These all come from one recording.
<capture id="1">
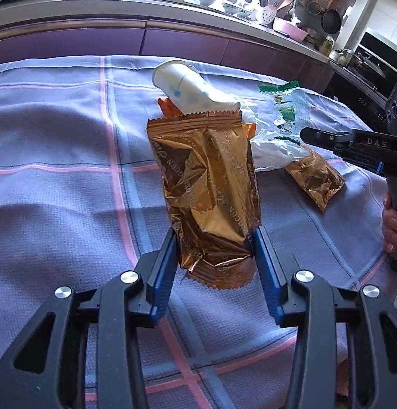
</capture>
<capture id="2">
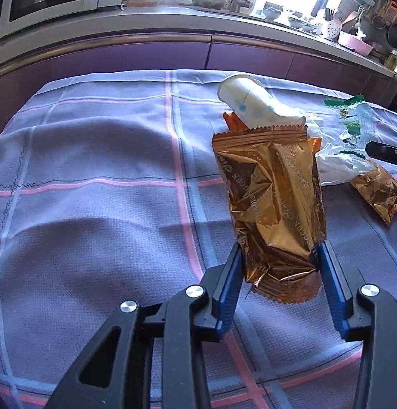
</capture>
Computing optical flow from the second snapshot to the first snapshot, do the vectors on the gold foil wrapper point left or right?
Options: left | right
left
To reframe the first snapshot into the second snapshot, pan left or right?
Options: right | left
left
